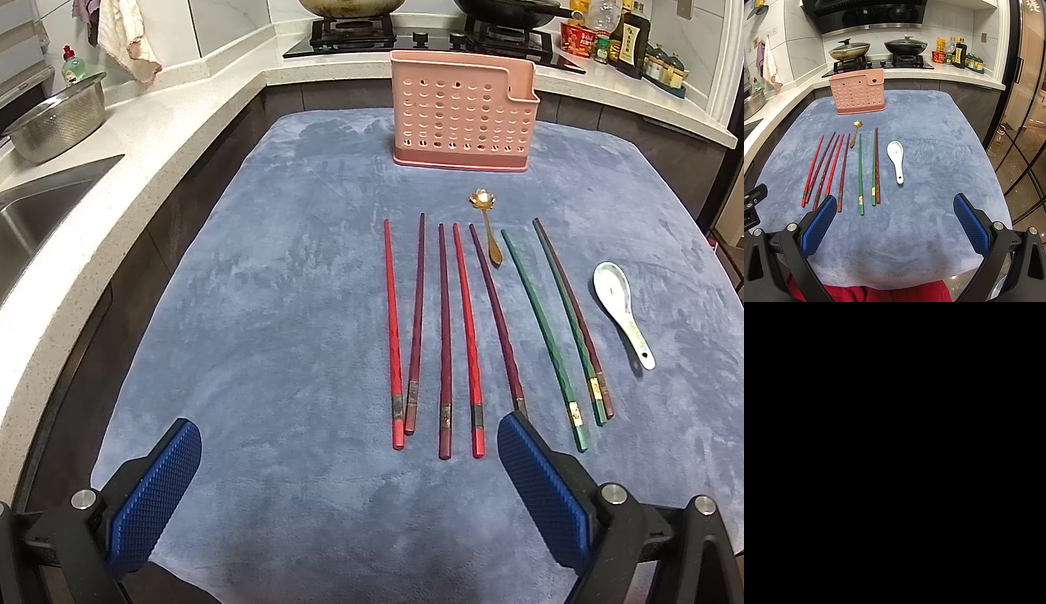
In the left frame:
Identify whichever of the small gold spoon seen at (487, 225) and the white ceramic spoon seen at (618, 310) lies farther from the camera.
the small gold spoon
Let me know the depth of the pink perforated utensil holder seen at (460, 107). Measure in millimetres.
roughly 402 millimetres
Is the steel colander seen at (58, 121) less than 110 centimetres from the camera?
yes
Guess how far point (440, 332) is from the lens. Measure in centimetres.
roughly 30.6 centimetres
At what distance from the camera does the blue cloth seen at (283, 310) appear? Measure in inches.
roughly 12.8 inches
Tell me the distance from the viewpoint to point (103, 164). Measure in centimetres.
roughly 43.5 centimetres
